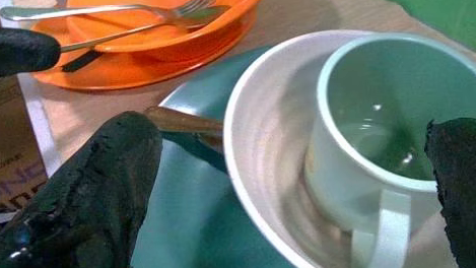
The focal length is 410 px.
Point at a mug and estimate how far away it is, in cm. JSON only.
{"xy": [385, 84], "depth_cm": 21.7}
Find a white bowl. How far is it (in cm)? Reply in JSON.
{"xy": [270, 110], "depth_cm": 22.2}
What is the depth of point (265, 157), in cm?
21.8
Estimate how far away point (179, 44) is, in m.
0.276
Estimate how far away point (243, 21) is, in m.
0.354
